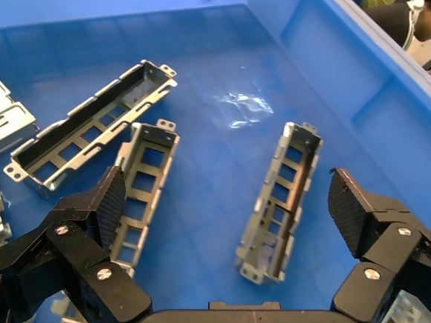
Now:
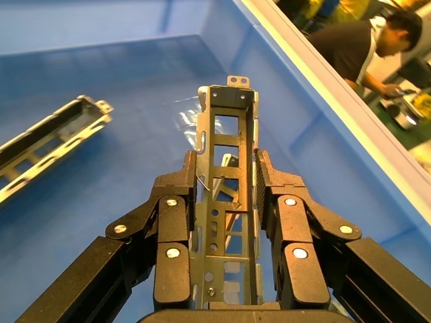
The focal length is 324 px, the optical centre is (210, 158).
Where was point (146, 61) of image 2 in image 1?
[192, 29]
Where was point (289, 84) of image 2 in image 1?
[354, 47]
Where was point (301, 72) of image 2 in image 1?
[369, 33]
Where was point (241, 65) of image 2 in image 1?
[294, 32]
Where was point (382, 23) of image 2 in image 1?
[420, 4]
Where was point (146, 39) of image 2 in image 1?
[191, 8]
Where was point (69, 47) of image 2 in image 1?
[113, 15]
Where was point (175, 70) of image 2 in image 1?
[224, 39]
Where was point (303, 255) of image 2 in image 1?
on the gripper
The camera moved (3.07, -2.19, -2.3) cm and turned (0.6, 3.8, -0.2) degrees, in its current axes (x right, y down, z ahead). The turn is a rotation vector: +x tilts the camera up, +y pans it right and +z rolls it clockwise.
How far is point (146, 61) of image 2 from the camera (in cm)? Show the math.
Match in image 1: (192, 29)
Lens distortion: small
Corrected for the turn = (192, 29) rotated by (-0.6, -3.8, 0.2) degrees = (171, 32)
Disparity in y = 32 − 61 = -29 px
Pixels from centre = 32 − 158 = -126 px
Depth = (focal length × move down − pixels from centre × move ahead) / disparity = (324 × (-2.19) − (-126) × (-2.3)) / (-29) = (-709.56 − 289.8) / (-29) = -999.36 / (-29) = 34.5 cm
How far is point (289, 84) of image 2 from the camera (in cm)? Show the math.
Match in image 1: (354, 47)
Lens distortion: small
Corrected for the turn = (354, 47) rotated by (-0.6, -3.8, 0.2) degrees = (329, 54)
Disparity in x = 329 − 289 = 40 px
Pixels from centre = 329 − 210 = 119 px
Depth = (focal length × move right − pixels from centre × move ahead) / disparity = (324 × 3.07 − 119 × (-2.3)) / 40 = (994.68 − (-273.7)) / 40 = 1268.38 / 40 = 31.7 cm
